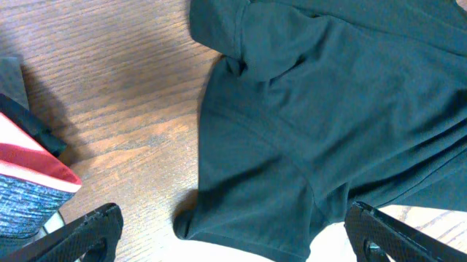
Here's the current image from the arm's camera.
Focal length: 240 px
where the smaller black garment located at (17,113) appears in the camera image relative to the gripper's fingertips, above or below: Above.
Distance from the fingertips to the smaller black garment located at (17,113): 19.9 cm.
